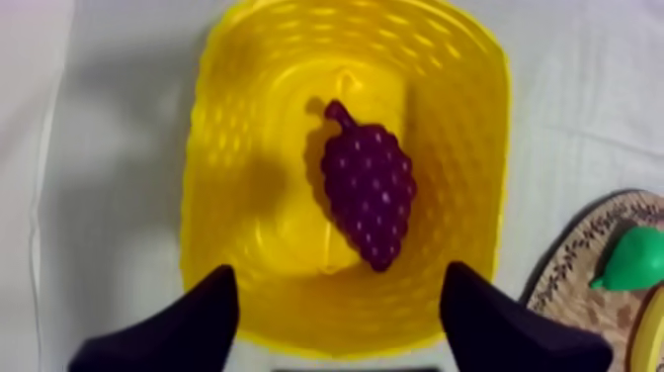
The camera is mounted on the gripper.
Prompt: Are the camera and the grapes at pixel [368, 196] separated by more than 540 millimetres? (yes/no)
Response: No

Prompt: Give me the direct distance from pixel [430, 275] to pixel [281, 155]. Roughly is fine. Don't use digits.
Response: One hundred fifty-five millimetres

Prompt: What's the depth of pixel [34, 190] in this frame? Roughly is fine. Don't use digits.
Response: Three hundred eight millimetres

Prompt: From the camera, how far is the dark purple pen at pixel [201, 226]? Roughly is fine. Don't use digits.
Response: Not in view

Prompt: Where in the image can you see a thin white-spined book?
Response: Not visible

